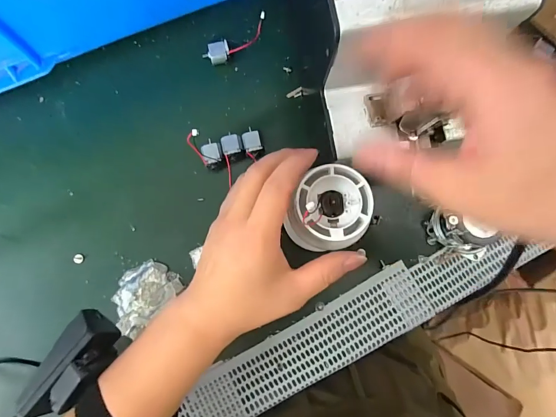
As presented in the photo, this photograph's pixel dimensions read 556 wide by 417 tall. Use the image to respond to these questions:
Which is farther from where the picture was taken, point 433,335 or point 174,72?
point 433,335

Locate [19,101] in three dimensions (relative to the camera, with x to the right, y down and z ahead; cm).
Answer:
(-25.4, -10.5, 32.5)

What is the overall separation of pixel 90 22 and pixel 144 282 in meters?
0.236

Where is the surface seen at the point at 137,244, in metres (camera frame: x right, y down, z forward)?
(-0.132, 0.033, 0.318)

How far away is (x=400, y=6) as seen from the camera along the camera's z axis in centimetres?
19.1

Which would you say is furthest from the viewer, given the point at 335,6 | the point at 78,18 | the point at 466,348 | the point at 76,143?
the point at 466,348

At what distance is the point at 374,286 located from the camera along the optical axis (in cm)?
31.5

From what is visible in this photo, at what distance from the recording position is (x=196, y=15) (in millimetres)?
344

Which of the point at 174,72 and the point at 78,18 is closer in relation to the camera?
the point at 78,18

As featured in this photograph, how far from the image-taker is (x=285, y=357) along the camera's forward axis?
30.5 centimetres

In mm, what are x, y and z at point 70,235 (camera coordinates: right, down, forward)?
(-195, 25, 316)

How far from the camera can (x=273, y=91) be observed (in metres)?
0.337

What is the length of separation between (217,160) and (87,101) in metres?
0.146

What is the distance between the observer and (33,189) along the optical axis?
31.4 cm

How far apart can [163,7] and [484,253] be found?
37.3 cm

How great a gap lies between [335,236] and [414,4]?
0.148 meters

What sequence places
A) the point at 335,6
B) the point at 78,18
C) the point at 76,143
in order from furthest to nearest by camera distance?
the point at 76,143 > the point at 78,18 > the point at 335,6

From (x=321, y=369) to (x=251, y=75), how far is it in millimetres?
283

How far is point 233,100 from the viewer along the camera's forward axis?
1.103 feet

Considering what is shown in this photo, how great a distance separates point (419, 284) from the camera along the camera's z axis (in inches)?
12.40

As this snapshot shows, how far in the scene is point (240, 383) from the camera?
30.1 centimetres

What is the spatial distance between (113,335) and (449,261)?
0.291 m

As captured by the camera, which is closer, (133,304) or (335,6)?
(335,6)
